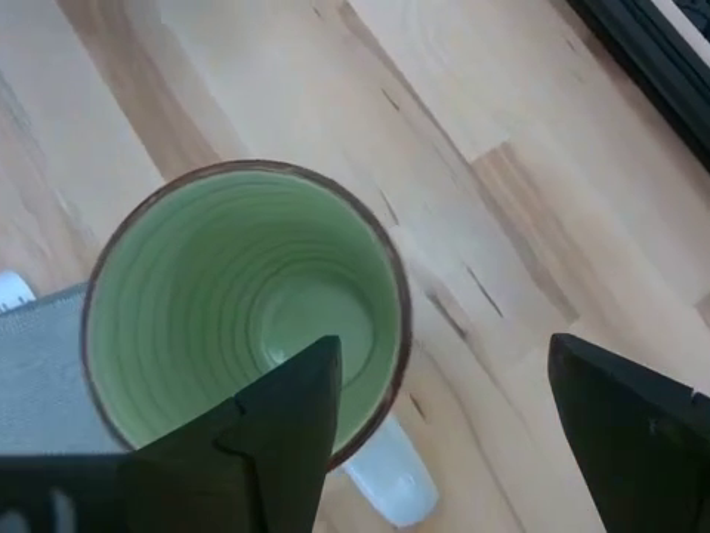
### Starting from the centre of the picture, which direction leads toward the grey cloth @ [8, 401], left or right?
left

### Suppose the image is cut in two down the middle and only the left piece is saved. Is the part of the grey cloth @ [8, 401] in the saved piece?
yes

